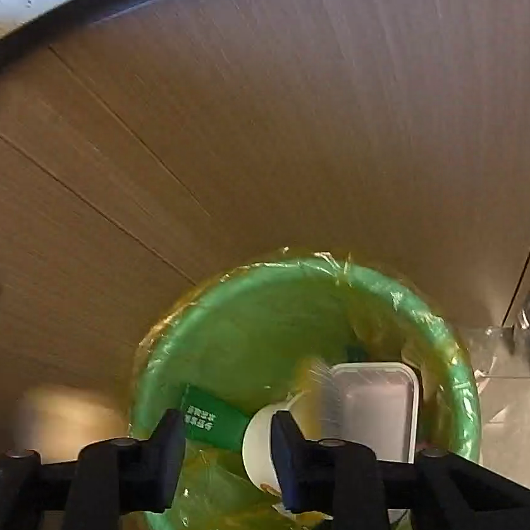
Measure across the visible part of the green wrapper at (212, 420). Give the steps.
Real span ≈ 5.3 cm
Edges: (204, 443), (220, 398)
Span in pixels = √((220 - 204)² + (443 - 398)²) = 48 px
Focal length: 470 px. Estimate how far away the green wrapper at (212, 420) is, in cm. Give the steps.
Distance = focal length × real span / span in pixels = 470 × 5.3 / 48 = 51.9 cm
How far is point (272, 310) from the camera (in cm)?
46.3
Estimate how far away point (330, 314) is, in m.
0.46
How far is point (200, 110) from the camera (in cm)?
32.4
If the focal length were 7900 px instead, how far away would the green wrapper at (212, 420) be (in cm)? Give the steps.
Distance = focal length × real span / span in pixels = 7900 × 5.3 / 48 = 872.3 cm
